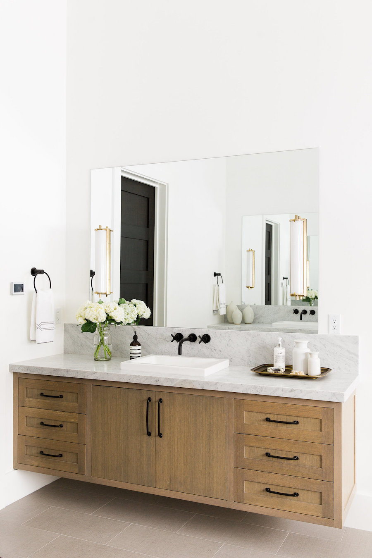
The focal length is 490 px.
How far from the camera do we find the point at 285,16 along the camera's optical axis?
278 centimetres

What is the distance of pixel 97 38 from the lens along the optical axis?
10.9ft

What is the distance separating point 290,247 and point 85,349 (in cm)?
155

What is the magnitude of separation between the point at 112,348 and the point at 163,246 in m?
0.77

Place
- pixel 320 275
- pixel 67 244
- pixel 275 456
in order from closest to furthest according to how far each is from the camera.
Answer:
pixel 275 456, pixel 320 275, pixel 67 244

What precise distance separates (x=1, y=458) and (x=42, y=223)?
4.81ft

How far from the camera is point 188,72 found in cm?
304

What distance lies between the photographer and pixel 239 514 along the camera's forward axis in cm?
272

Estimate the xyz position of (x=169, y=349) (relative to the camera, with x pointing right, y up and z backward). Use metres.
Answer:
(-0.10, -0.45, -3.06)

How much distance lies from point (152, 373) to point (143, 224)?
1.03m

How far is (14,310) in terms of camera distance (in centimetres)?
297

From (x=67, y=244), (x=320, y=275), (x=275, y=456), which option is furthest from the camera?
(x=67, y=244)

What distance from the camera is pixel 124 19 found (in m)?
3.22

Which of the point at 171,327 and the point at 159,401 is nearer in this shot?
the point at 159,401

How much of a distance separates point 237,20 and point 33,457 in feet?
9.39

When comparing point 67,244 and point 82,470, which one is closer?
point 82,470

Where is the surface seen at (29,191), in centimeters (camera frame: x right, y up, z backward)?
(-100, 56, -310)

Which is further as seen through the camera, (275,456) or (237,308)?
(237,308)

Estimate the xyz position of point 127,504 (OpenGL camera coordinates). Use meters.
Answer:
(-0.35, -1.33, -2.86)

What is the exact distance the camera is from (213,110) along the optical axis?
9.76 ft

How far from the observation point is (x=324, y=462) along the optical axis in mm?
2160

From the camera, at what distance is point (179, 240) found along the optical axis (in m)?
3.06

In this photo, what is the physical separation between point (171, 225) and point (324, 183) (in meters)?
0.96
